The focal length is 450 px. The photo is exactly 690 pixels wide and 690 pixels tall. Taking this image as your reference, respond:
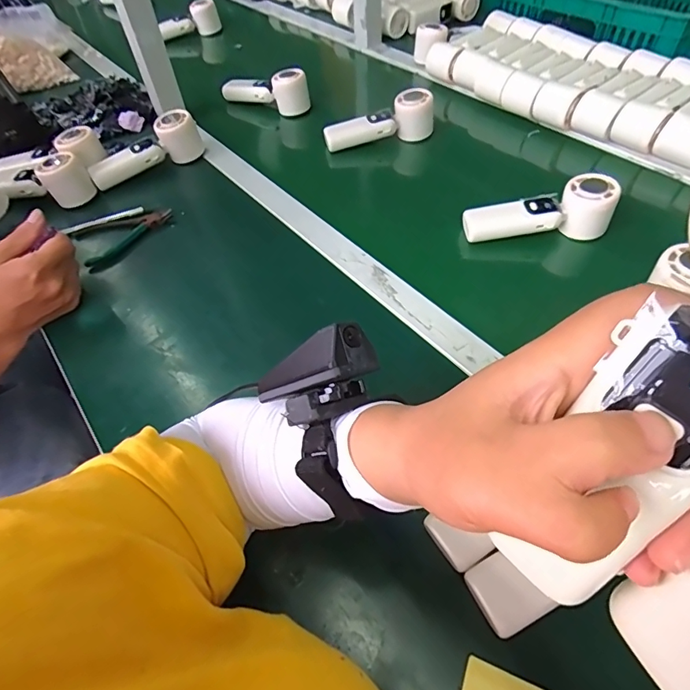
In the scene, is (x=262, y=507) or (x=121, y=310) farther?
(x=121, y=310)

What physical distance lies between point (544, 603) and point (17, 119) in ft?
2.98

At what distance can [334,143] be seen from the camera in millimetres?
669

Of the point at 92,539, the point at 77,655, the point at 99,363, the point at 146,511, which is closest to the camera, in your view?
the point at 77,655

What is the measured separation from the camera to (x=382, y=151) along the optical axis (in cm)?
69.9

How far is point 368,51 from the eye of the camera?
0.91 m

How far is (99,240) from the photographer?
1.956 ft

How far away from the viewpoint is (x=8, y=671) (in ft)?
0.48

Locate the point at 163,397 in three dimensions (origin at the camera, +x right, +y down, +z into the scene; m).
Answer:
(-0.172, 0.050, 0.425)

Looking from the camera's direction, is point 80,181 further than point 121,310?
Yes

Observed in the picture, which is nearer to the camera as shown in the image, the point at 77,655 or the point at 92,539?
the point at 77,655

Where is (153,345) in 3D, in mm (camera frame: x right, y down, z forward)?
(-199, 1, 464)

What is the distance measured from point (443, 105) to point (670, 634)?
2.754 feet

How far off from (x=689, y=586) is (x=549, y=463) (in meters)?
0.07

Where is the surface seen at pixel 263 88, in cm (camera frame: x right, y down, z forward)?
(-13.5, -42.8, 74.4)

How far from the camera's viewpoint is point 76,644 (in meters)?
0.17

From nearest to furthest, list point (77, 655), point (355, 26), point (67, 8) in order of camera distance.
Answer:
point (77, 655), point (355, 26), point (67, 8)

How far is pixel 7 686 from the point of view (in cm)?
14.5

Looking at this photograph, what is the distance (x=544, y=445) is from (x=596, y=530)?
24mm

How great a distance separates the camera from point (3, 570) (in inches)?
6.46

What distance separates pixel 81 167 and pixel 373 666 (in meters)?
0.68

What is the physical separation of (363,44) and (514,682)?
1030mm

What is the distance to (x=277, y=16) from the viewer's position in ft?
3.66
